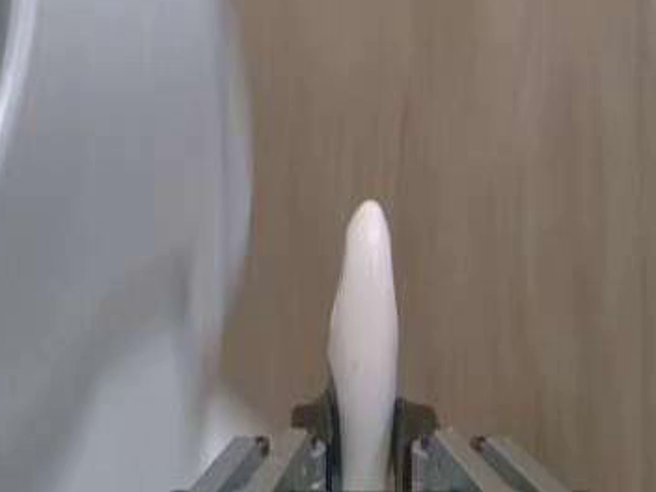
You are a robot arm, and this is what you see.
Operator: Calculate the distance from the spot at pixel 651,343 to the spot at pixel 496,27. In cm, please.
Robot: 21.8 centimetres
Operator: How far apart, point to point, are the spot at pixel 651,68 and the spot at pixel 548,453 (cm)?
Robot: 24.5 centimetres
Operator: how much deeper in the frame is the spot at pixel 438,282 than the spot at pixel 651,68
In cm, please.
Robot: 9.2 centimetres
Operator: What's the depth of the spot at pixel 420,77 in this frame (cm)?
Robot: 49.4 centimetres
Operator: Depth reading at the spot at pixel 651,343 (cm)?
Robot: 46.0 centimetres
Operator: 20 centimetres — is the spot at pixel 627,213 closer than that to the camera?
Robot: no
